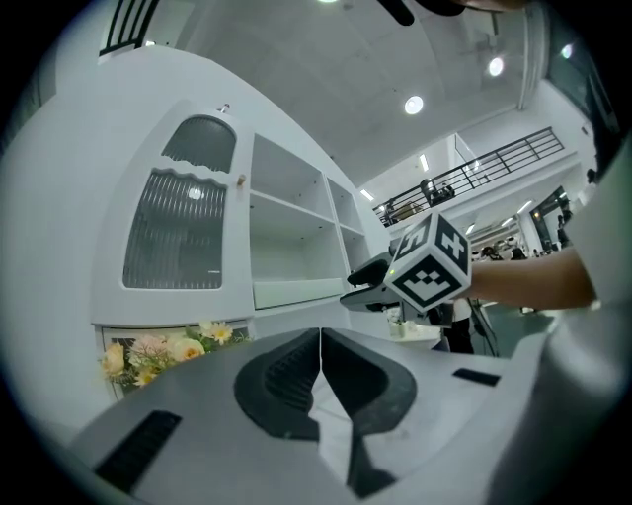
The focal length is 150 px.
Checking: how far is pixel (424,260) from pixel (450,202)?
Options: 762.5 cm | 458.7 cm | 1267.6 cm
458.7 cm
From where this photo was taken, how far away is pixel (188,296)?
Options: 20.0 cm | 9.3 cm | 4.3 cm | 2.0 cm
20.0 cm
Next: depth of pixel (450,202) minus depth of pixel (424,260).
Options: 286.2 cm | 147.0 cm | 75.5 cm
286.2 cm
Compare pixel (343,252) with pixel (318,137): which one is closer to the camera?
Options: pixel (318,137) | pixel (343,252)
pixel (343,252)
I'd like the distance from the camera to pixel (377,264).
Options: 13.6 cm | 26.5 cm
26.5 cm
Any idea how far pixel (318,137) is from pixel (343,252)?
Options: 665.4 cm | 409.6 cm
409.6 cm
